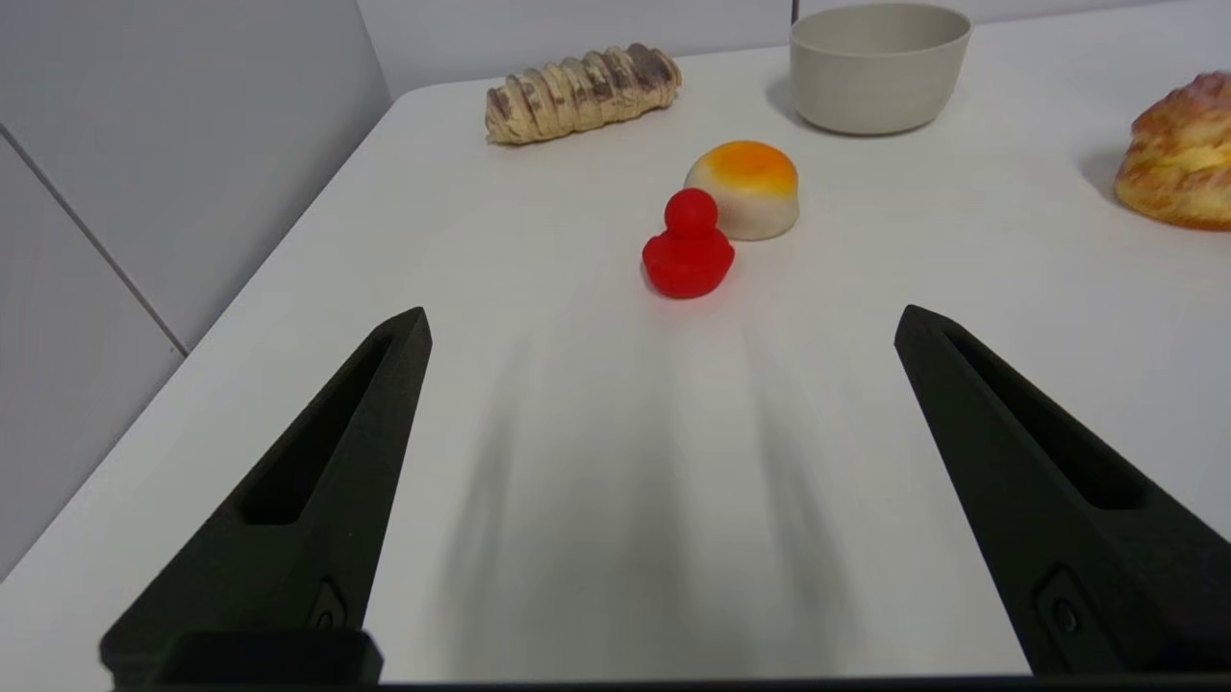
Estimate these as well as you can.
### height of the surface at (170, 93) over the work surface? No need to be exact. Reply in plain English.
It's 4 in up.

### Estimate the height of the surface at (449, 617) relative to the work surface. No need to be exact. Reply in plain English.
It's 0 in up.

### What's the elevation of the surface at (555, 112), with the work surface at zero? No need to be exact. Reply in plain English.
Its height is 1 in.

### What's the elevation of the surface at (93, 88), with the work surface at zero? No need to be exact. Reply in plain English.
Its height is 5 in.

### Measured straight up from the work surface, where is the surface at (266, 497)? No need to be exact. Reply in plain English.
It's 5 in up.

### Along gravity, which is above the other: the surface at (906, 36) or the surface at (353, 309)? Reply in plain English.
It's the surface at (906, 36).

